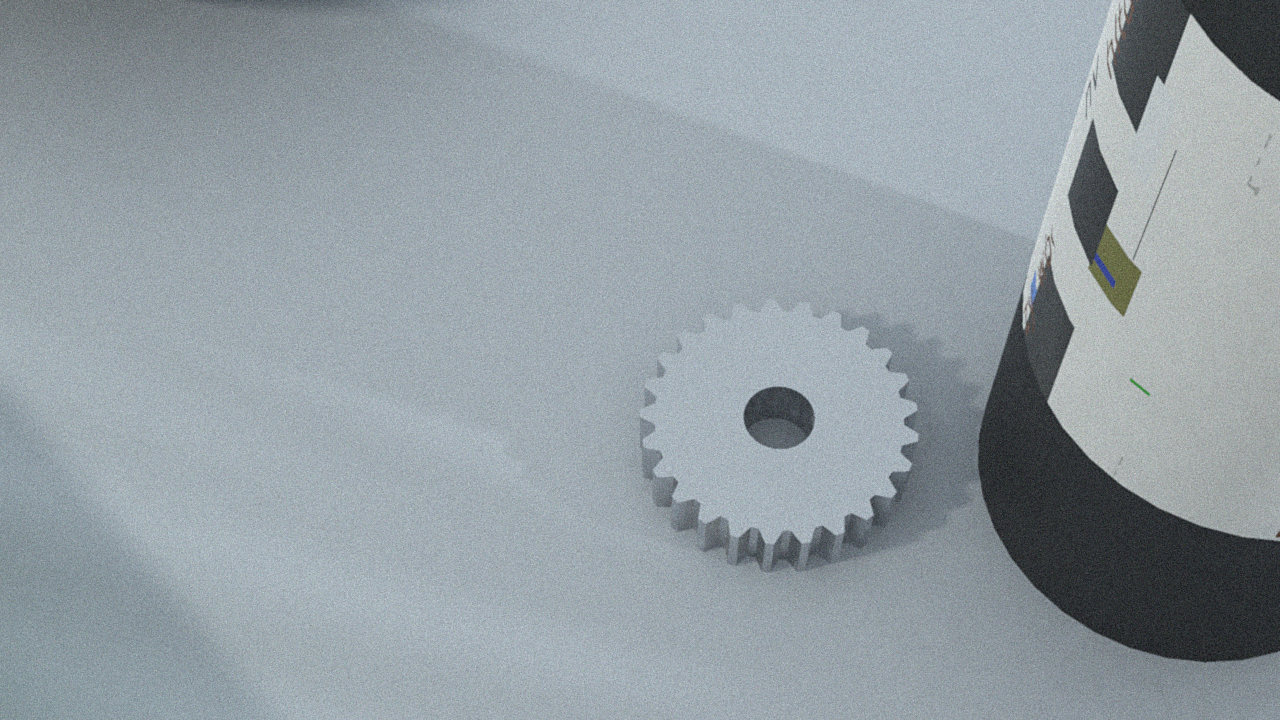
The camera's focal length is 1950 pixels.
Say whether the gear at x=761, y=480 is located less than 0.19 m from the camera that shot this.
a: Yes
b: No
b
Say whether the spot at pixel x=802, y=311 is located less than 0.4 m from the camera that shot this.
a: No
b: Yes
b
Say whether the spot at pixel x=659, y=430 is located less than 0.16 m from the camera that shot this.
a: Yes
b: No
b
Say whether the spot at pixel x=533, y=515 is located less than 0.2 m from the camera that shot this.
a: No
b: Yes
a
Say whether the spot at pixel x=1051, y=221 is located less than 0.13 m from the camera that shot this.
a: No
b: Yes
a
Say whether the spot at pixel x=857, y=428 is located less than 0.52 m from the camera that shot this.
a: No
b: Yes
b
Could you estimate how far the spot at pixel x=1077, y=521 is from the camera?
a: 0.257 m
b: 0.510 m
a
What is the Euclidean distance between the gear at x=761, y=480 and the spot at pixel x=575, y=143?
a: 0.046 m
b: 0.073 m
b
